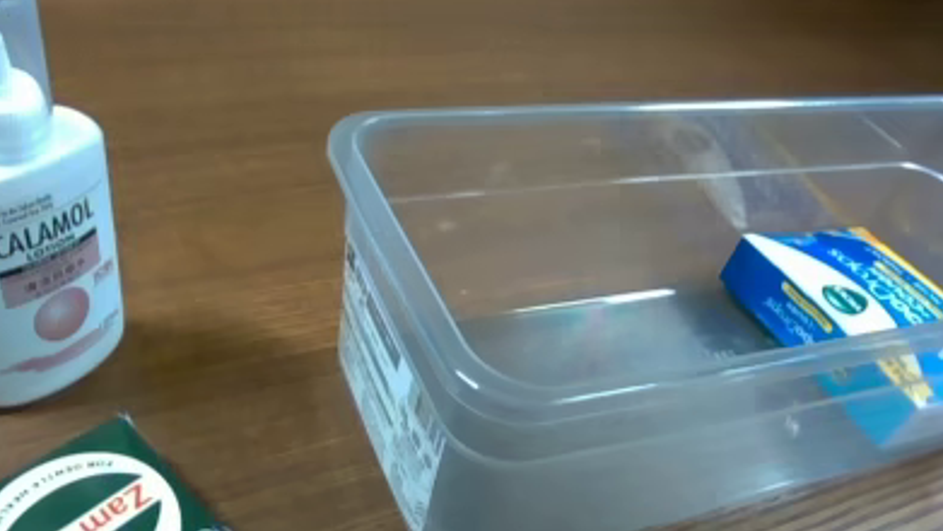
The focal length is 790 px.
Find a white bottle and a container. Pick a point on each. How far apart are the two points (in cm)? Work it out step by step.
White bottle: pixel (3, 199), depth ≈ 21.7 cm
Container: pixel (587, 404), depth ≈ 19.0 cm
Difference across the image ≈ 16.6 cm
Depth difference = 21.7 − 19.0 = 2.7 cm
Total distance = √(difference across the image² + depth difference²) = √(16.6² + 2.7²) = 16.8 cm
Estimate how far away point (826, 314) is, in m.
0.324
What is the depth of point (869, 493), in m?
0.310
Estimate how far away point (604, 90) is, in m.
0.537
